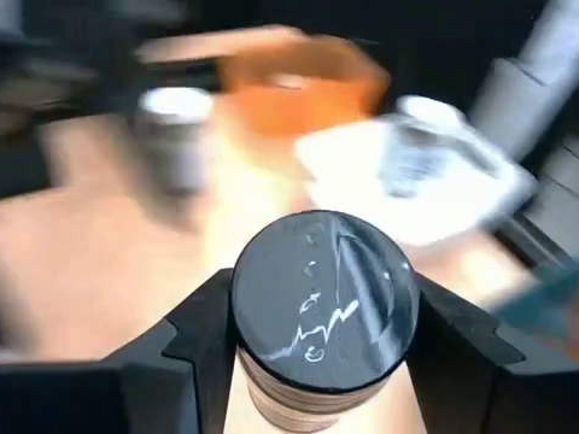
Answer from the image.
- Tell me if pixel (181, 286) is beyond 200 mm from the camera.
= yep
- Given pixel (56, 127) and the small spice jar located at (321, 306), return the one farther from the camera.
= pixel (56, 127)
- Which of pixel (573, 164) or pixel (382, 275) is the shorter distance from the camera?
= pixel (382, 275)
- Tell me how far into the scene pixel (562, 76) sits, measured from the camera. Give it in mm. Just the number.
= 2614
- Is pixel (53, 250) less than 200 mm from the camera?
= nope
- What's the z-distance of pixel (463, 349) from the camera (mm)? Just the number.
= 68
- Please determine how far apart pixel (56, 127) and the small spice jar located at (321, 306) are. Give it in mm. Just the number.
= 517
